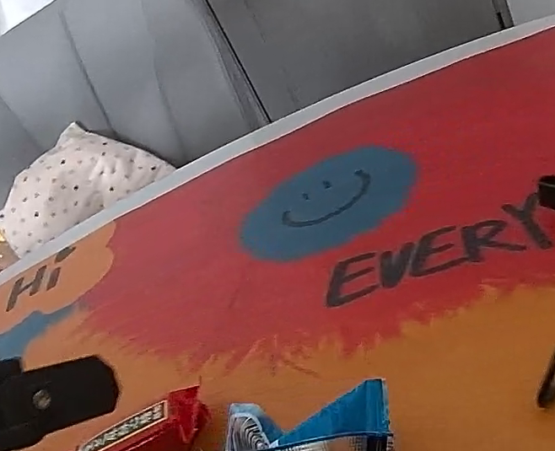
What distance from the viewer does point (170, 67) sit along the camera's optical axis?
90.5cm

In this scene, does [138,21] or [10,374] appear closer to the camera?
[10,374]

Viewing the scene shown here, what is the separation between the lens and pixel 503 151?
0.280 meters

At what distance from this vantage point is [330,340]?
0.229m

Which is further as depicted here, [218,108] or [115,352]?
[218,108]

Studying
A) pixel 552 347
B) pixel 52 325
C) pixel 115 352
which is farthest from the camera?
pixel 52 325

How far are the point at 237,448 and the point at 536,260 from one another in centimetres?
12.7

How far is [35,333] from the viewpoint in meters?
0.351

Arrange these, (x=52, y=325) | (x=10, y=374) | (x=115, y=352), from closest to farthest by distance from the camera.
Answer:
(x=10, y=374) < (x=115, y=352) < (x=52, y=325)

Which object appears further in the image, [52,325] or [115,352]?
[52,325]

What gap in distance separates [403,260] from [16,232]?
0.766 m

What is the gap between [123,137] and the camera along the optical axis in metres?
0.981

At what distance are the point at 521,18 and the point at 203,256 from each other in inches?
64.76

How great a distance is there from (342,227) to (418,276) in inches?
2.38

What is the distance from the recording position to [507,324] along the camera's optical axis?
0.194 metres

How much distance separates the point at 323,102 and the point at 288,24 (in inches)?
56.63

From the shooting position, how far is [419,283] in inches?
9.11

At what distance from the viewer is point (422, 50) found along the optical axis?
182.5 cm

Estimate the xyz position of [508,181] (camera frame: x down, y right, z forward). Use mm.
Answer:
(-21, 99, 260)

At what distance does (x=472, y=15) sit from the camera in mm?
1770

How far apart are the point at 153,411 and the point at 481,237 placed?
0.139m

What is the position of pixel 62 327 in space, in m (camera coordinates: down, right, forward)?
(0.054, -0.123, 0.341)

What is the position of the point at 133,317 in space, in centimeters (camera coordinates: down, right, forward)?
(4.5, -7.3, 31.0)
